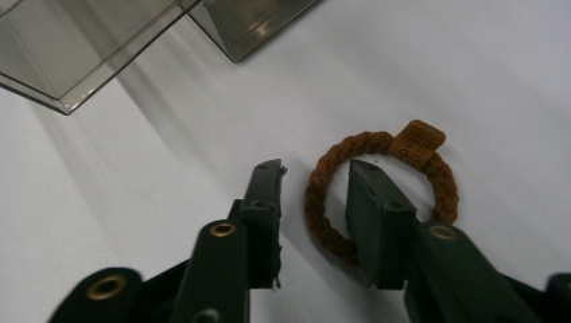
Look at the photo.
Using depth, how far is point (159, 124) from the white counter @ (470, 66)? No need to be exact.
5 inches

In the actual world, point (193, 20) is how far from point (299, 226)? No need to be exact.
4 inches

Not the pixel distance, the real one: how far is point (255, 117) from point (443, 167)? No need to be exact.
3 inches

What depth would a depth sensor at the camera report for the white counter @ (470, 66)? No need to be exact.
5 inches

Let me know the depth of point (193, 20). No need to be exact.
6 inches

